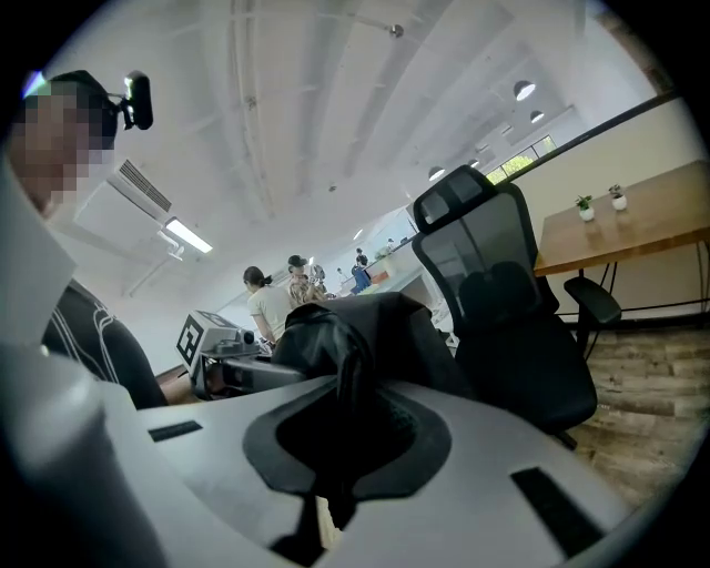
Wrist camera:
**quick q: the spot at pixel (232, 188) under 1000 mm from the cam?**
No.

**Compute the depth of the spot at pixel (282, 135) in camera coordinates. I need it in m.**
~1.929 m.

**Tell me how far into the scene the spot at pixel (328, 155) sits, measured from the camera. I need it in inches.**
~113.2 in.

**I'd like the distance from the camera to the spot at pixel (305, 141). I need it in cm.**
~228.5 cm.

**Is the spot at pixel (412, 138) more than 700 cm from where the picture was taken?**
No.

